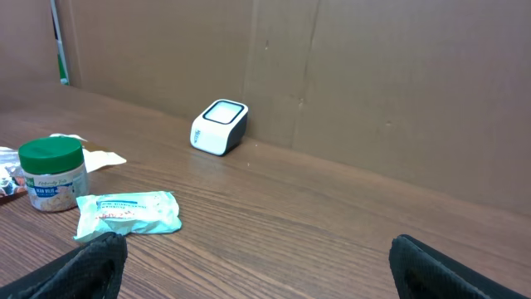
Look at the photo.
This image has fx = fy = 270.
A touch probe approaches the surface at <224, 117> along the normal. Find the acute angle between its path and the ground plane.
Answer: 70 degrees
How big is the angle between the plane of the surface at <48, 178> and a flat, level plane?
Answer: 88 degrees
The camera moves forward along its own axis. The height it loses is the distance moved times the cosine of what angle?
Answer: 66 degrees
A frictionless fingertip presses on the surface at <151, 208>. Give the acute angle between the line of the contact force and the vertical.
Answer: 14 degrees
